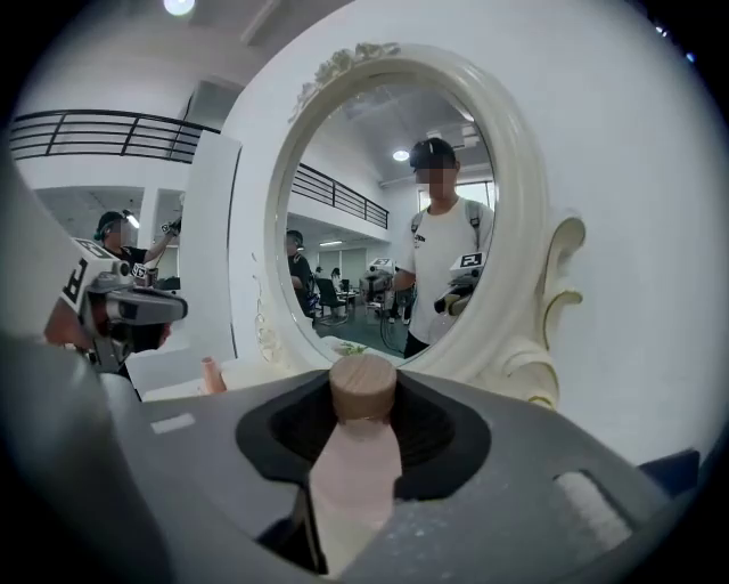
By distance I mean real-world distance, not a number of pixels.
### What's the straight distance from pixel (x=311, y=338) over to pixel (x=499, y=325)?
327 mm

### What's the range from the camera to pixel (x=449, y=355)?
171 mm

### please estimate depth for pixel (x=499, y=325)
138 mm

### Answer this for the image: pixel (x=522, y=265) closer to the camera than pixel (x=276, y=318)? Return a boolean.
true

